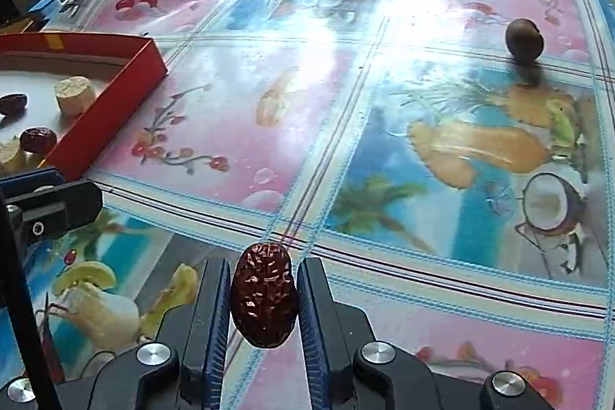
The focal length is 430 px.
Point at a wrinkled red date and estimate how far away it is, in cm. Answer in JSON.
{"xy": [261, 293], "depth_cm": 11.3}
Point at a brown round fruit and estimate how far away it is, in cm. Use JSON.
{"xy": [523, 36], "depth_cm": 20.0}
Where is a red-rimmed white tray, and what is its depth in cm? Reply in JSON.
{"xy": [23, 61], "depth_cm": 38.9}
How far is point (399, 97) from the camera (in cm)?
22.2
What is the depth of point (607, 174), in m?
0.15
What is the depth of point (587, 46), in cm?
20.4
